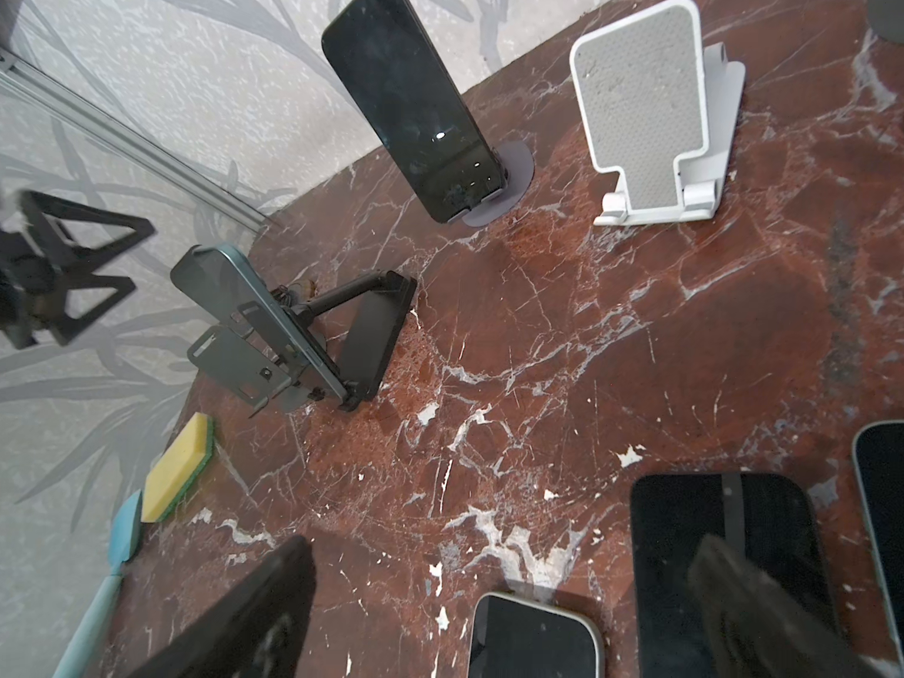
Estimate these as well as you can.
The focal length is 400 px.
### Check the distance from my fingertips to the dark phone at pixel [682, 523]. Answer in centimetres.
The distance separating the dark phone at pixel [682, 523] from the fingertips is 11.9 centimeters.

